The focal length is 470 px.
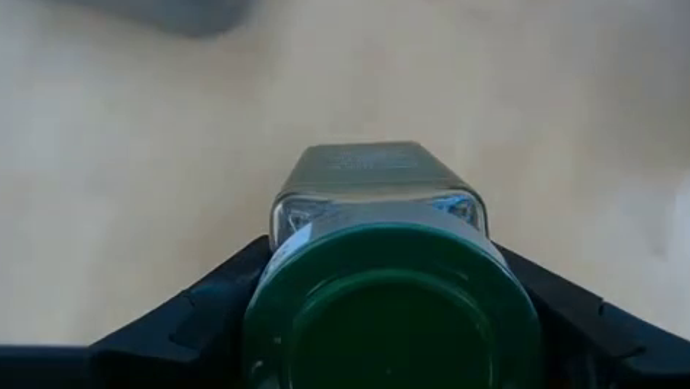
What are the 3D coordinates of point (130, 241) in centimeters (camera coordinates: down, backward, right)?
(2.0, -19.5, -9.1)

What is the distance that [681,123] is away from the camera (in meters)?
0.225

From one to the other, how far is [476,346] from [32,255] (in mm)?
193

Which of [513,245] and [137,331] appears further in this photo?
[513,245]

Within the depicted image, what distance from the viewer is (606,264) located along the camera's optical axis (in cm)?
21.9

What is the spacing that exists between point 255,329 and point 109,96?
0.165 meters

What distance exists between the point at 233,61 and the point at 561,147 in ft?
0.498

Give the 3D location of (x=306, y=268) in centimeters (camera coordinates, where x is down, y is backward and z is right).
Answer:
(1.1, -6.9, -0.6)

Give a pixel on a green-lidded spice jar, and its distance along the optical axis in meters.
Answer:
[382, 306], 0.068 meters

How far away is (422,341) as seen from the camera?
0.227 feet

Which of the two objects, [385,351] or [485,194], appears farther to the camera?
[485,194]

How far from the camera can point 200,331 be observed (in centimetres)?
6.5

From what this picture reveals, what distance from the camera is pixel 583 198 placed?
8.59 inches

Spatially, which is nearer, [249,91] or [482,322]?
[482,322]

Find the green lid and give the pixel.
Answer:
[286, 335]

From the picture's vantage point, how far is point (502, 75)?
0.707 ft

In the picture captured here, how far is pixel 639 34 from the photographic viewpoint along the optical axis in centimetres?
22.4

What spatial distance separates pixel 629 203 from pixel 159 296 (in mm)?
213

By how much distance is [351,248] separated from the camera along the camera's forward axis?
0.226ft
